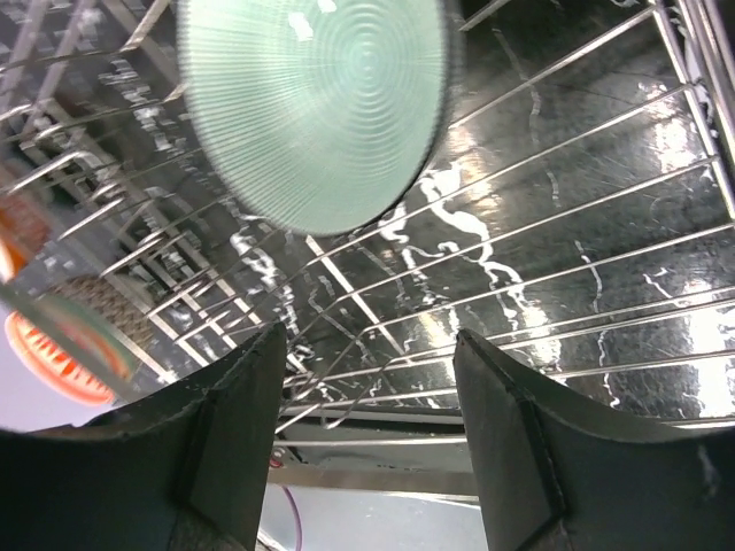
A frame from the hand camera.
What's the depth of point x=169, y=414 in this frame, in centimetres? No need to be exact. I'd estimate 8cm.
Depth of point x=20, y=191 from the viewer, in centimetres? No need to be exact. 36cm or so.
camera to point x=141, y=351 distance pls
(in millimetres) Close to 429mm.
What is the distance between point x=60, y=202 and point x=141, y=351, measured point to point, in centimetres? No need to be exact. Estimated: 16cm.
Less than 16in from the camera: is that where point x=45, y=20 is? Yes
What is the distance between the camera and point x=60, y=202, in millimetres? Maybe 408mm.
